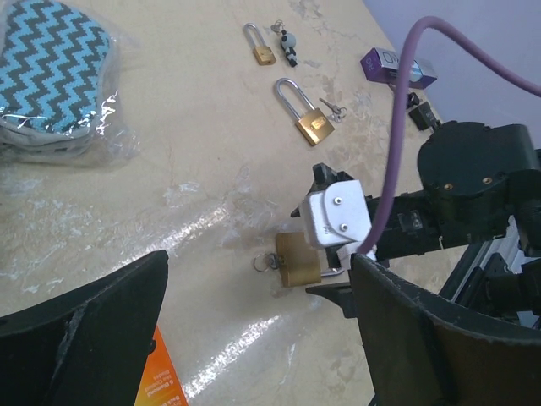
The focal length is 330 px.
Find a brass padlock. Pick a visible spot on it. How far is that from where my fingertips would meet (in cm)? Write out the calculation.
Where the fingertips would meet: at (257, 260), depth ≈ 14.8 cm
Brass padlock: at (314, 126), depth ≈ 50.3 cm
Forward = object depth - fingertip depth = 50.3 - 14.8 = 35.5 cm
Right of the fingertips ≈ 6.8 cm
Down from the fingertips ≈ -14.5 cm
Straight-line distance = √(forward² + right² + down²) = √(35.5² + 6.8² + (-14.5)²) = 38.9 cm
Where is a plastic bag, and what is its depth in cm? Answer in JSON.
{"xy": [61, 117], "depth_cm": 28.3}
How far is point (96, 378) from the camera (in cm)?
8.9
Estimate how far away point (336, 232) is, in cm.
22.8
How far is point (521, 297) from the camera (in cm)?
53.7
